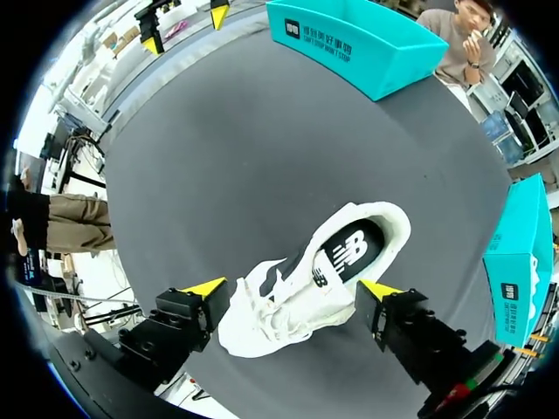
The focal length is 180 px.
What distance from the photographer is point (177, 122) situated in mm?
320

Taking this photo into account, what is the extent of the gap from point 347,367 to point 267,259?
0.238m

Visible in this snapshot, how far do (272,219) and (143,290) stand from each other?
0.322m

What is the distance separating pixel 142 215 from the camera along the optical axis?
11.41 inches

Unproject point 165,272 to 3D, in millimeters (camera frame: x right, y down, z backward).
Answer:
(-237, 107, -268)

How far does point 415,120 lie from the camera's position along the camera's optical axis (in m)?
0.278

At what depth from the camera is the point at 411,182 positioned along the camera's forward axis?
0.261 meters

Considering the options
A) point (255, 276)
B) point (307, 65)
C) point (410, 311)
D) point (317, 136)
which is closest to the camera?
point (410, 311)

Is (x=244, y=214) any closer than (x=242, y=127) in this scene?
Yes

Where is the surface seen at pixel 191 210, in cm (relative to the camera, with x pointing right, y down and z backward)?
(-17.4, -0.7, -28.1)

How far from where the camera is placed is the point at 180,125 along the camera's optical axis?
1.040 feet

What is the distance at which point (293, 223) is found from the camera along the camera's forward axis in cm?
26.6

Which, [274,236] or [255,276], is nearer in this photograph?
[255,276]

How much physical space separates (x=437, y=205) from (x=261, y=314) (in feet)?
1.060

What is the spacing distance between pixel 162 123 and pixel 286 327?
1.621ft

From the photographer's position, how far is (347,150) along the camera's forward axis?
27.7cm

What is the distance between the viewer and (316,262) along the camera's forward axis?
0.544 feet

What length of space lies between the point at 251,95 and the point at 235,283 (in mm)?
353

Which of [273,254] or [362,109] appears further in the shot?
[362,109]

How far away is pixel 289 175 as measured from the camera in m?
0.277

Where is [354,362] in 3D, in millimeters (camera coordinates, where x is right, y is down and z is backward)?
(103, 250, -223)

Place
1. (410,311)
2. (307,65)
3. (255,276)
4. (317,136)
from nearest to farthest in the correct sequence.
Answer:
1. (410,311)
2. (255,276)
3. (317,136)
4. (307,65)

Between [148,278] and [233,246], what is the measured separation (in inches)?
8.59
